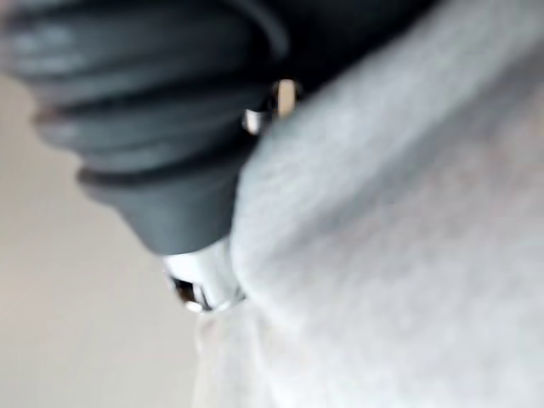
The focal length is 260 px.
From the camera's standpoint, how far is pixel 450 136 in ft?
0.169

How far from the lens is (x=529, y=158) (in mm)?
43

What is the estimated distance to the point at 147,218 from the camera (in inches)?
2.51

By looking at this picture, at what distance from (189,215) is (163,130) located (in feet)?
0.071

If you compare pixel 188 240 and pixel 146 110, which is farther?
pixel 188 240

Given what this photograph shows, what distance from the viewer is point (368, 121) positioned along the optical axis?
5.4cm

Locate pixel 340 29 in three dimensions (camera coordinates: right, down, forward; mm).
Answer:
(16, -40, 55)

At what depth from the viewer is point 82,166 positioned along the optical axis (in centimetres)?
6.1

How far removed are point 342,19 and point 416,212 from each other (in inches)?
1.68

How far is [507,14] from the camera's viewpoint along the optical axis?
4.6cm

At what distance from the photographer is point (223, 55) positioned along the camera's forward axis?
4.9cm

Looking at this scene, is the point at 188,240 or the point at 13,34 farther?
the point at 188,240

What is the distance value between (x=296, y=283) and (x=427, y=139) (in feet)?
0.138

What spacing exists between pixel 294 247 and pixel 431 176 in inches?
1.28

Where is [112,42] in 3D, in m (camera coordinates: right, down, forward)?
(-0.026, -0.029, 0.042)

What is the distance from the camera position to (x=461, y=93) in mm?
51

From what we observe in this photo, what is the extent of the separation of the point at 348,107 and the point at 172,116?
0.036 metres

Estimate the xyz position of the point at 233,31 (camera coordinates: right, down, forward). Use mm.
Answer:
(-6, -34, 48)

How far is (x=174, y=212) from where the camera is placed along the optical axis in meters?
0.062
